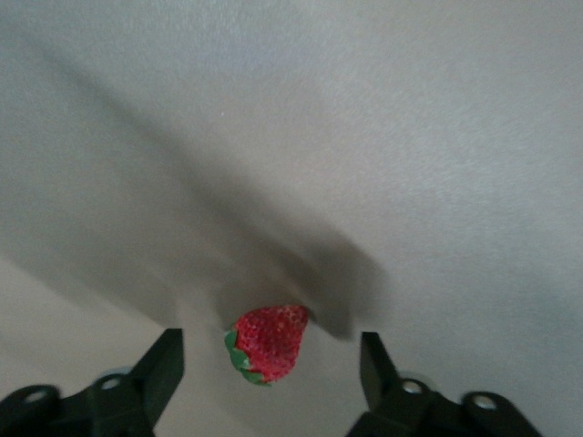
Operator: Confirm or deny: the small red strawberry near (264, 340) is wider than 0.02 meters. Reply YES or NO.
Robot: YES.
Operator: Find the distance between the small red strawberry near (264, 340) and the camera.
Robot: Depth: 142 millimeters.
